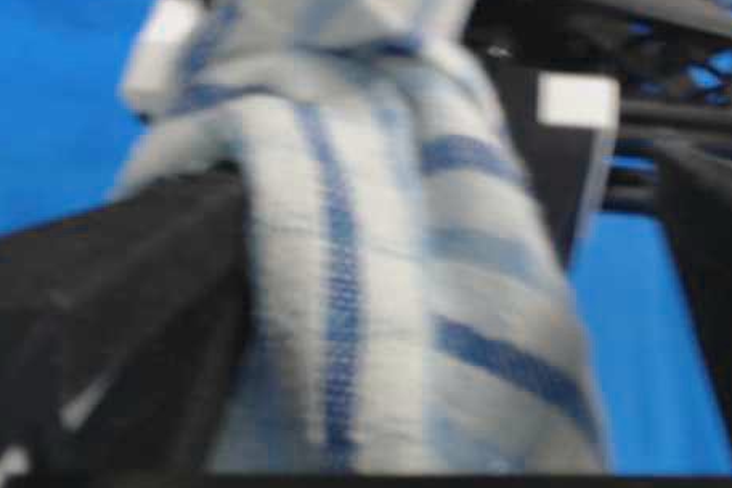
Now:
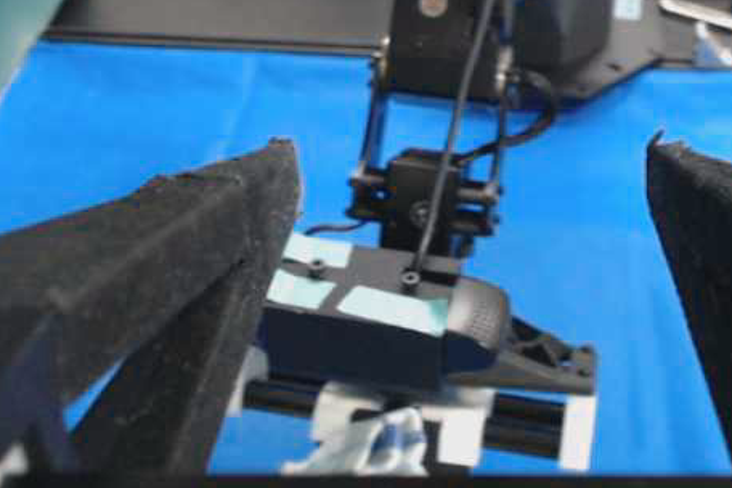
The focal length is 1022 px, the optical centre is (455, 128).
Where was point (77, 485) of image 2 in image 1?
on the gripper
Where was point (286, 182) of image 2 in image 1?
moved
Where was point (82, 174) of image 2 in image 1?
[32, 129]
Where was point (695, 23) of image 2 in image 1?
out of view
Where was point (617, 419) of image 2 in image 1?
[622, 424]
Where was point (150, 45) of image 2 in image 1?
out of view
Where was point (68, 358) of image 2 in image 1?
on the gripper
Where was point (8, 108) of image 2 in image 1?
out of view
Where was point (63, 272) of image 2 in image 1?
on the gripper
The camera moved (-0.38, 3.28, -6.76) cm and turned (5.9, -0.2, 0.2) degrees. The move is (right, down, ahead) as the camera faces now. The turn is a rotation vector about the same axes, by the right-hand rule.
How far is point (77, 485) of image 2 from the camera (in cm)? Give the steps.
Match in image 1: it moves with the camera, so can't triangulate
Depth by eye ≈ 9.7 cm
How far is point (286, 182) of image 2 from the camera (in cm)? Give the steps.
Match in image 1: it moved, so can't triangulate
Depth by eye ≈ 15.9 cm
